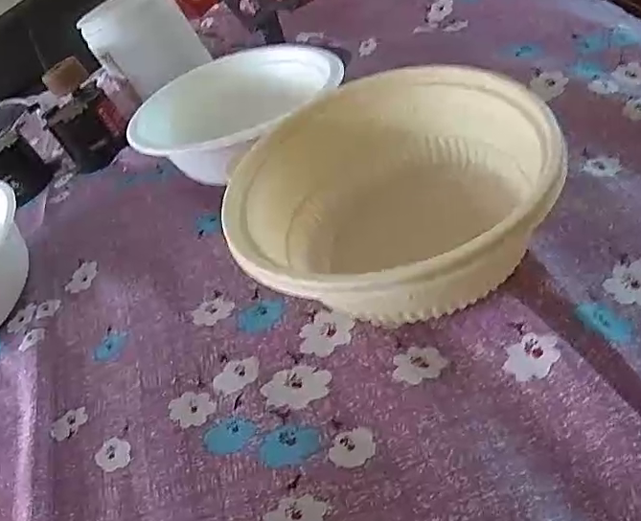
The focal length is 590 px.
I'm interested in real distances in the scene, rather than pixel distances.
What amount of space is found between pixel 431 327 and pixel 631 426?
0.088 meters

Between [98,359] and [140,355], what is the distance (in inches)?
1.14

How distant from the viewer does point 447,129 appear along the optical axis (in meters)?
0.281

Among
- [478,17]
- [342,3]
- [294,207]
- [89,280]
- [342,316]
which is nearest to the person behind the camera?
[342,316]

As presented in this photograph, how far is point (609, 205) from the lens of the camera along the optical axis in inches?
9.91

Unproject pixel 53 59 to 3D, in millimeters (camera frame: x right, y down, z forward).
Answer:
(-645, -570, 1392)

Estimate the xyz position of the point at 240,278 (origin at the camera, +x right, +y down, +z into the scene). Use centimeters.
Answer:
(-4.0, 0.9, 29.6)

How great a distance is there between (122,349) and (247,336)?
73 millimetres

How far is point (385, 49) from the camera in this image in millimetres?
431

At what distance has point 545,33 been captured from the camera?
366 mm

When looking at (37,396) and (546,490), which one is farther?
(37,396)

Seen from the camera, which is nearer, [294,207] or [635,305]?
[635,305]

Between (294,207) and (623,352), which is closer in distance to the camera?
(623,352)

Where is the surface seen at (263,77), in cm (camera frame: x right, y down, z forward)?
(-3.1, -12.5, 38.7)

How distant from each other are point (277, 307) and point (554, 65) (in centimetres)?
23.8

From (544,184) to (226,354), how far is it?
15.4cm

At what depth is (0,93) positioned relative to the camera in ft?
4.647

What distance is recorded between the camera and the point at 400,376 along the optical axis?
218mm

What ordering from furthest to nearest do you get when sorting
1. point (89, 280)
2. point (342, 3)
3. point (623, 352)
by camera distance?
point (342, 3) > point (89, 280) > point (623, 352)

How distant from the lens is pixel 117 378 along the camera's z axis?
0.270 m

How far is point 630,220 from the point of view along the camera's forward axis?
24.0cm

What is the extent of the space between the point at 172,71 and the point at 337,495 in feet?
1.315

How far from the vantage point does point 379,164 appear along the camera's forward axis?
0.297 metres
